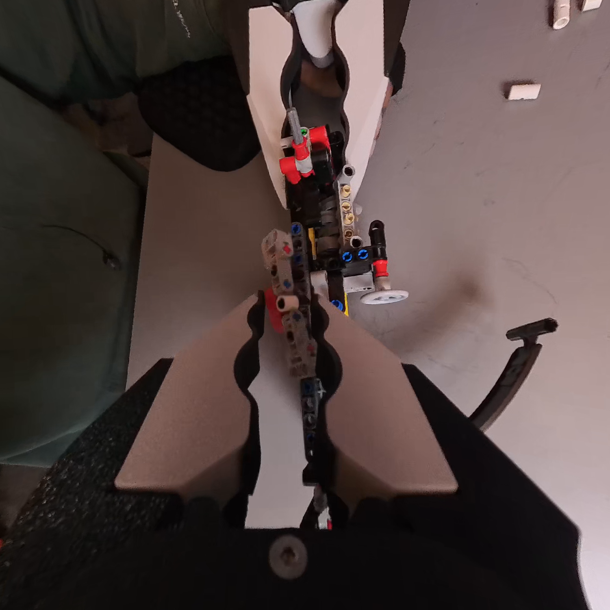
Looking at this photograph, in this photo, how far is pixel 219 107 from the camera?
317 millimetres

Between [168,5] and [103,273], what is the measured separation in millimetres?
238

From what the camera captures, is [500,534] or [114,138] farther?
[114,138]

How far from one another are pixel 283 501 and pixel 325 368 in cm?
21.0

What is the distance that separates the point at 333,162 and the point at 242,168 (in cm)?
15.7

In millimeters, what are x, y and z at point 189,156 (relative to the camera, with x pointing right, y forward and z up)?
(-122, 348, 152)

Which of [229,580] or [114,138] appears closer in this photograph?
[229,580]

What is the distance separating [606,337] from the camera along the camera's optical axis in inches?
7.82

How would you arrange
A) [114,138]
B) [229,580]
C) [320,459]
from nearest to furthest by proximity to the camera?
[229,580], [320,459], [114,138]

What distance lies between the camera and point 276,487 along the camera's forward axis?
262 mm

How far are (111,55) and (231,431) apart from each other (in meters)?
0.448

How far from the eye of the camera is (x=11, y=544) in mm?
50

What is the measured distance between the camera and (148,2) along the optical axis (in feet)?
0.991

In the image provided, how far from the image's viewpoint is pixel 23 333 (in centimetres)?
27.2

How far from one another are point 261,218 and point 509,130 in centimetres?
19.3

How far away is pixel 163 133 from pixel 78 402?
291 mm

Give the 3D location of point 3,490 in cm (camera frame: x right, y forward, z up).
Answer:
(-159.4, 158.4, -98.1)

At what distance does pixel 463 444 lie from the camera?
71 mm

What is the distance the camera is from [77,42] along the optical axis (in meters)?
0.342

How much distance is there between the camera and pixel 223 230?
0.319 m

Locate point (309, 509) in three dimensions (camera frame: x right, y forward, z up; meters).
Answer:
(0.002, 0.145, -0.095)

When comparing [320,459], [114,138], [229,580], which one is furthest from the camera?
[114,138]

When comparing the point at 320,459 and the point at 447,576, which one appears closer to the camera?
the point at 447,576
